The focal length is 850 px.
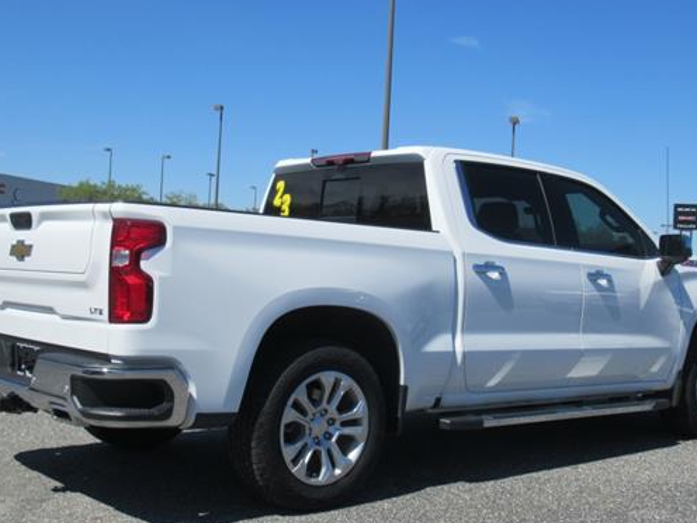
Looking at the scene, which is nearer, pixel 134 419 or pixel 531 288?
pixel 134 419

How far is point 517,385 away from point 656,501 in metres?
1.03

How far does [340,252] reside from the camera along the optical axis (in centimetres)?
443

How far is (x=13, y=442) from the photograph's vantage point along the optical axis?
596 cm

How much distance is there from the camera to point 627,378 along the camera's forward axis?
598cm

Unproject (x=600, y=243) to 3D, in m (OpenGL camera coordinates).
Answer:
(1.76, 0.12, -5.94)

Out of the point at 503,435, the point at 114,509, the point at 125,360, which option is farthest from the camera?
the point at 503,435

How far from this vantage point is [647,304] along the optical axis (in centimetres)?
605

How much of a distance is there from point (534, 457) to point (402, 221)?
1864 millimetres

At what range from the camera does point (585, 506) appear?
4601 millimetres

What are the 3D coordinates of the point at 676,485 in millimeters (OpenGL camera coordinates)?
(1958, -1338, -5077)

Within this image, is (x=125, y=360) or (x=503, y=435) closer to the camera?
(x=125, y=360)

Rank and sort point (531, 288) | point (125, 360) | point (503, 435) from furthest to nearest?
point (503, 435) > point (531, 288) > point (125, 360)

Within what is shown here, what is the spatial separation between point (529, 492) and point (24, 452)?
330cm

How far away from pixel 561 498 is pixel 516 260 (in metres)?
1.41

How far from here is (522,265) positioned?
524 cm

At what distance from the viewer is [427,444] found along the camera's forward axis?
20.1 feet

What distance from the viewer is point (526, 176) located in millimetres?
5680

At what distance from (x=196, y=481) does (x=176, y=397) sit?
4.45ft

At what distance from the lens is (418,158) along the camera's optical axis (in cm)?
526

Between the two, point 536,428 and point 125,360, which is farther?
point 536,428

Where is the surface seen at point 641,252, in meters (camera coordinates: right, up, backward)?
(2.13, 0.07, -6.19)

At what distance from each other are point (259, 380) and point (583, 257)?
8.41 feet
